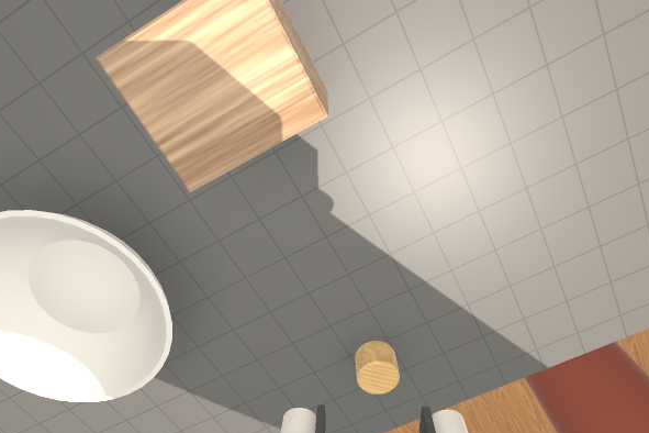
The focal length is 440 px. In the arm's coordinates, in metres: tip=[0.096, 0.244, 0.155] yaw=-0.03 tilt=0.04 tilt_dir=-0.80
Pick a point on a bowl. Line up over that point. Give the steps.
Bowl: pixel (69, 309)
Where the gripper would land: (351, 245)
Offset right in the picture: about -0.165 m
Offset up in the picture: about -0.038 m
Picture right, in the arm's axes = (cos(yaw), sin(yaw)) = (cos(-0.03), sin(-0.03)) = (1.000, -0.030)
Picture up, in the arm's axes = (-sin(yaw), cos(yaw)) = (0.030, 1.000)
Move = offset right * picture right + offset up * picture up = -0.165 * (1.000, -0.030) + (-0.038) * (0.030, 1.000) = (-0.166, -0.033) m
Goal = tip + move = (0.096, 0.244) + (-0.166, -0.033) = (-0.070, 0.211) m
Distance to move = sqrt((-0.166)^2 + (-0.033)^2) = 0.169 m
Lined up to begin with (within 0.02 m)? 0.169 >= 0.02, so no
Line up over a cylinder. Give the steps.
Cylinder: pixel (377, 367)
Where the gripper would land: (351, 245)
Offset right in the picture: about 0.015 m
Offset up in the picture: about -0.069 m
Picture right, in the arm's axes = (cos(yaw), sin(yaw)) = (cos(-0.03), sin(-0.03)) = (1.000, -0.030)
Picture up, in the arm's axes = (-sin(yaw), cos(yaw)) = (0.030, 1.000)
Move = offset right * picture right + offset up * picture up = 0.015 * (1.000, -0.030) + (-0.069) * (0.030, 1.000) = (0.013, -0.069) m
Goal = tip + move = (0.096, 0.244) + (0.013, -0.069) = (0.109, 0.175) m
Distance to move = sqrt(0.013^2 + (-0.069)^2) = 0.070 m
Lined up to begin with (within 0.02 m)? 0.070 >= 0.02, so no
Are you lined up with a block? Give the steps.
Block: pixel (217, 84)
Where the gripper would land: (351, 245)
Offset right in the picture: about -0.048 m
Offset up in the picture: about 0.090 m
Picture right, in the arm's axes = (cos(yaw), sin(yaw)) = (cos(-0.03), sin(-0.03)) = (1.000, -0.030)
Picture up, in the arm's axes = (-sin(yaw), cos(yaw)) = (0.030, 1.000)
Move = offset right * picture right + offset up * picture up = -0.048 * (1.000, -0.030) + 0.090 * (0.030, 1.000) = (-0.045, 0.091) m
Goal = tip + move = (0.096, 0.244) + (-0.045, 0.091) = (0.051, 0.335) m
Distance to move = sqrt((-0.045)^2 + 0.091^2) = 0.102 m
Lined up (within 0.02 m)? 0.102 >= 0.02, so no
